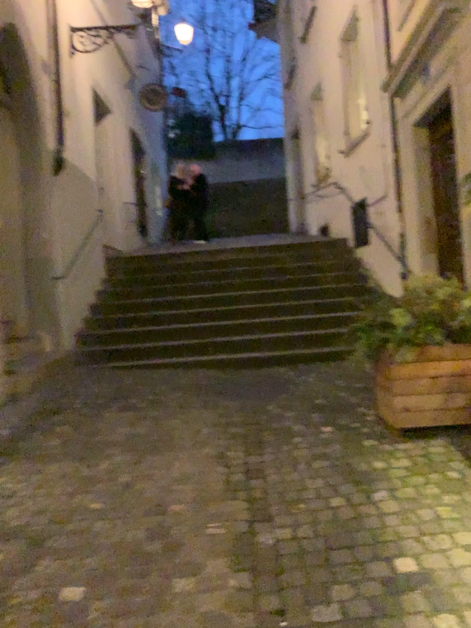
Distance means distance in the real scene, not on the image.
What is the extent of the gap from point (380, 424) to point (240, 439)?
914 mm

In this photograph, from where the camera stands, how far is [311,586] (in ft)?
6.51

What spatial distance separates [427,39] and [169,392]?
3.53m

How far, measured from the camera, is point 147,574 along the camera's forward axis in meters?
2.11

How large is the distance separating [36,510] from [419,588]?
1.87m

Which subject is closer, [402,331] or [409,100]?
[402,331]

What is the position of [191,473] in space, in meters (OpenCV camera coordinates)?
(-0.25, 0.95, 3.01)

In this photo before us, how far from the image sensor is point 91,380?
16.1ft

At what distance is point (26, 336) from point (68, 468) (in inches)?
69.0

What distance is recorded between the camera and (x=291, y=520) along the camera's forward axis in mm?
2447

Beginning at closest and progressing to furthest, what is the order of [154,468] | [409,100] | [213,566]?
[213,566] < [154,468] < [409,100]

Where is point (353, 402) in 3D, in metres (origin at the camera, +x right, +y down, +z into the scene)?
(0.90, 0.72, 3.97)

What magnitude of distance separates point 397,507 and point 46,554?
5.18 feet

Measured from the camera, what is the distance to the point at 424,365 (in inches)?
120

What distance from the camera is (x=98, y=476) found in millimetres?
3049

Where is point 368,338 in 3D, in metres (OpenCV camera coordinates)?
(0.84, 0.20, 3.29)

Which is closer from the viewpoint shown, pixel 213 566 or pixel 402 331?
pixel 213 566

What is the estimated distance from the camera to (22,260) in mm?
4547

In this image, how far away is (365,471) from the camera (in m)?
2.80

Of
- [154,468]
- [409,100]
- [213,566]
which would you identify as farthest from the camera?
[409,100]

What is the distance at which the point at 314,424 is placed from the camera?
3.62m

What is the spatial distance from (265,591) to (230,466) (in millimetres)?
1107

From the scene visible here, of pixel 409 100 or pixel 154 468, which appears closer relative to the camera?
pixel 154 468
